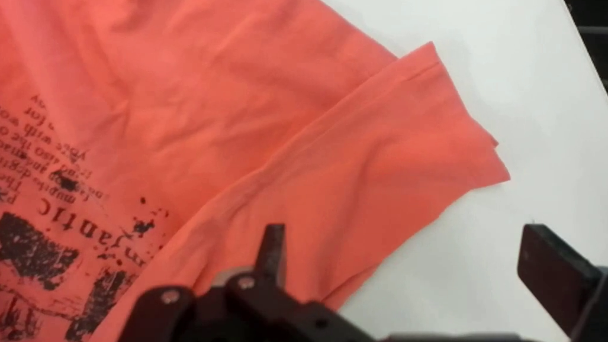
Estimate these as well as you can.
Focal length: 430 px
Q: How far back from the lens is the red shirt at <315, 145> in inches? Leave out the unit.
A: 10.0
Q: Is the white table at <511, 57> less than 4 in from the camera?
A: No.
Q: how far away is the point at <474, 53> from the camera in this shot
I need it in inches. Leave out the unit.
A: 9.9
